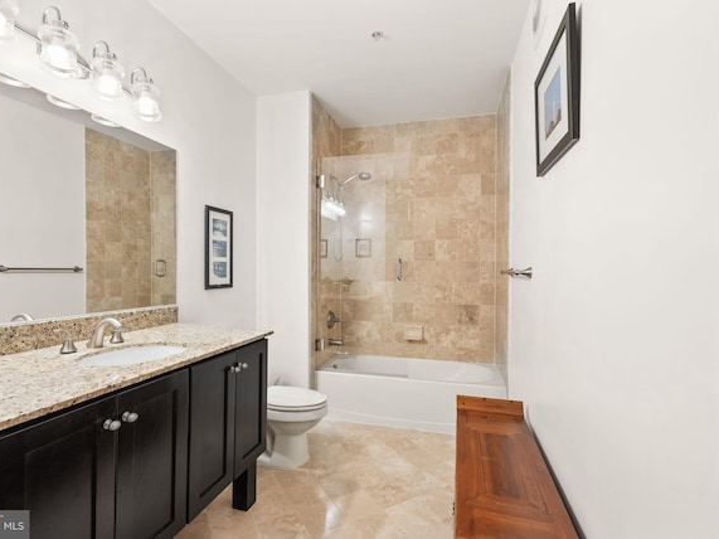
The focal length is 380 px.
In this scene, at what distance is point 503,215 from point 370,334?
5.32 feet

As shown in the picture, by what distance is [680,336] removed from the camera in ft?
2.04

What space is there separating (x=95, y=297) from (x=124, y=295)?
0.16 m

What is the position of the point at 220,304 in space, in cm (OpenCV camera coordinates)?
(-98, 24, 265)

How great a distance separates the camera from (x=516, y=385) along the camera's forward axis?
232 centimetres

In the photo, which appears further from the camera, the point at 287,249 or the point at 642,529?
the point at 287,249

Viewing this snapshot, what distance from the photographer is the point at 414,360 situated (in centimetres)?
357

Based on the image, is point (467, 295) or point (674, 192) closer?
point (674, 192)

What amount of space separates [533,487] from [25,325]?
1.92m

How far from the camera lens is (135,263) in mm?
1984

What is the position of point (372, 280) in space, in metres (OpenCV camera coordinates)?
(0.11, 0.10, 3.56)

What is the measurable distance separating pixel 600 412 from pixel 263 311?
2599mm

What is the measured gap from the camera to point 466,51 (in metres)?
2.52

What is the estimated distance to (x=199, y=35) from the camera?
2.30 meters

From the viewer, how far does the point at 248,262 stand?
304 cm

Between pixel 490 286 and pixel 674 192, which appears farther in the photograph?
pixel 490 286

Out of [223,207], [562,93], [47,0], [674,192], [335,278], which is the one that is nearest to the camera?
[674,192]

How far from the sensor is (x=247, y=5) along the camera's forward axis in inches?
80.4

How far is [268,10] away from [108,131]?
1.08 m

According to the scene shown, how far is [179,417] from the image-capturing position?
4.58 ft

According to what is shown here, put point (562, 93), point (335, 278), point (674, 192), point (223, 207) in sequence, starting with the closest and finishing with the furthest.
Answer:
point (674, 192)
point (562, 93)
point (223, 207)
point (335, 278)

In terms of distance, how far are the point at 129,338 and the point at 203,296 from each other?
71cm

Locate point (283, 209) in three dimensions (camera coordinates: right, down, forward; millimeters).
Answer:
(-623, -490, 3107)
